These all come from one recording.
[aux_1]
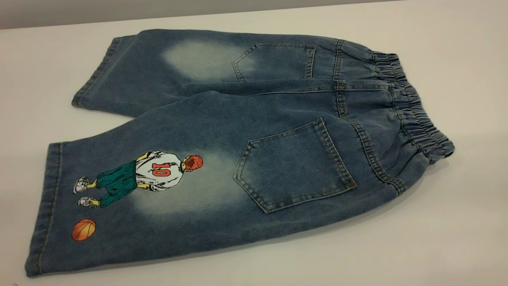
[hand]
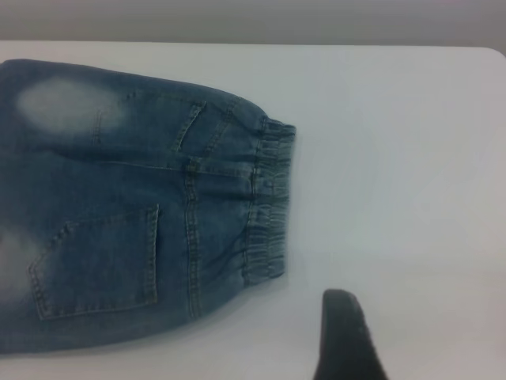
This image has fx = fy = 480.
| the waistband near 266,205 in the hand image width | 4.0 centimetres. |
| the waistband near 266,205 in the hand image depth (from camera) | 53.1 centimetres. |
